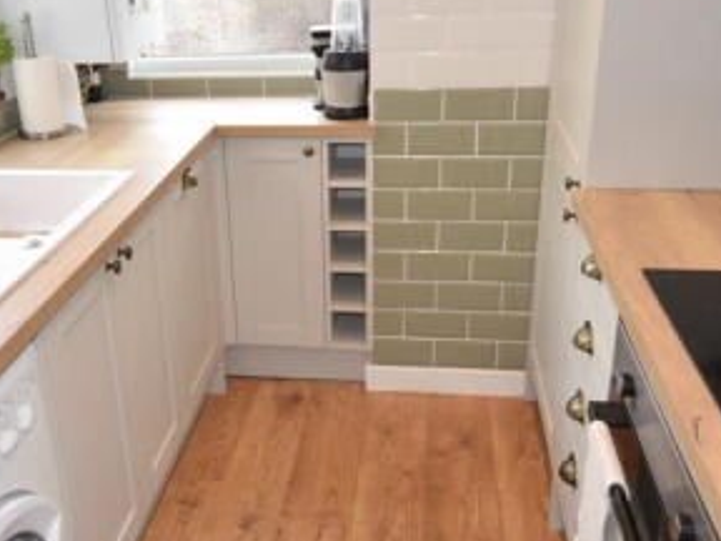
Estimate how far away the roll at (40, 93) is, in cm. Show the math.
Opposite edges: (34, 58), (46, 138)
Actual size ≈ 24.5 cm
Size in pixels = √((46 - 34)² + (138 - 58)²) = 81 px
Focal length ≈ 820 px
Depth = focal length · actual size / size in pixels = 820 · 24.5 / 81 = 248.0 cm
